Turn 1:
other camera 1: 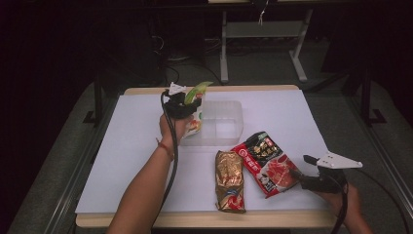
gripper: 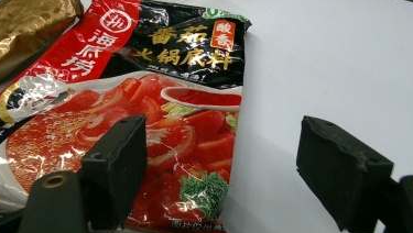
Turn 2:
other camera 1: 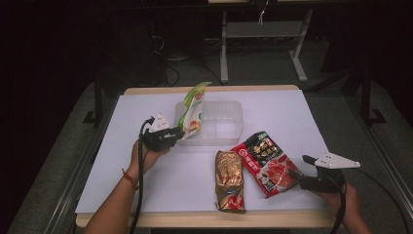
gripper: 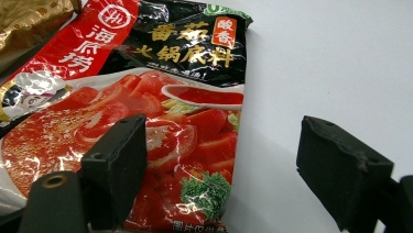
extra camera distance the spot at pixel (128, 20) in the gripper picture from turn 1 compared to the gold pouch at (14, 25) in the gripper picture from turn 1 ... 4 cm
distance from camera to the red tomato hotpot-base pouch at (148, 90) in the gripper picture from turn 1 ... 14 cm
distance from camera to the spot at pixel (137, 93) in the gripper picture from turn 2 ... 13 cm
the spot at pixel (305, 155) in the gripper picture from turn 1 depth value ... 9 cm
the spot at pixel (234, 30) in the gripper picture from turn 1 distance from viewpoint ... 19 cm
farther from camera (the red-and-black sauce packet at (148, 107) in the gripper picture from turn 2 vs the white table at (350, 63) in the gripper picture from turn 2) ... the white table
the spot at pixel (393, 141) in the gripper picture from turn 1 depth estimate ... 17 cm
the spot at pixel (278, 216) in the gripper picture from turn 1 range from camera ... 13 cm
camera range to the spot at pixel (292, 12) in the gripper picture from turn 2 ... 27 cm
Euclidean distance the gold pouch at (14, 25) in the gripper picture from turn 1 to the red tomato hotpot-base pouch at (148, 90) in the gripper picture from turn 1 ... 12 cm
